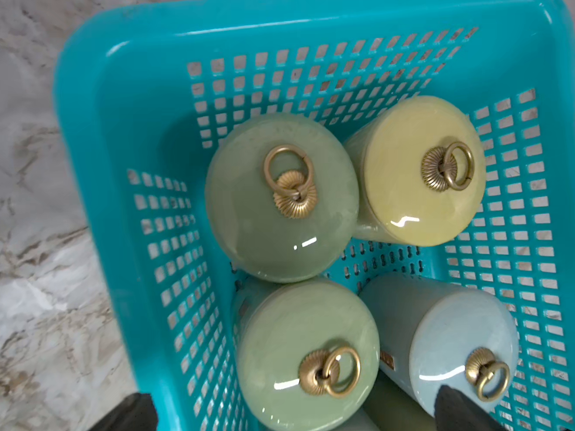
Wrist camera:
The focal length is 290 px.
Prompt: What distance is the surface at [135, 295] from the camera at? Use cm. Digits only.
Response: 11.4

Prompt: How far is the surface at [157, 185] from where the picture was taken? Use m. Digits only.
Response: 0.154

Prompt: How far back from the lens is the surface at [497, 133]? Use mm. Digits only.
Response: 199

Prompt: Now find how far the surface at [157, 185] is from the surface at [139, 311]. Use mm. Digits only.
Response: 64

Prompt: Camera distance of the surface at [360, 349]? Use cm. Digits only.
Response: 14.9

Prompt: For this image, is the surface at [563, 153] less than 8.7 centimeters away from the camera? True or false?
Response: False

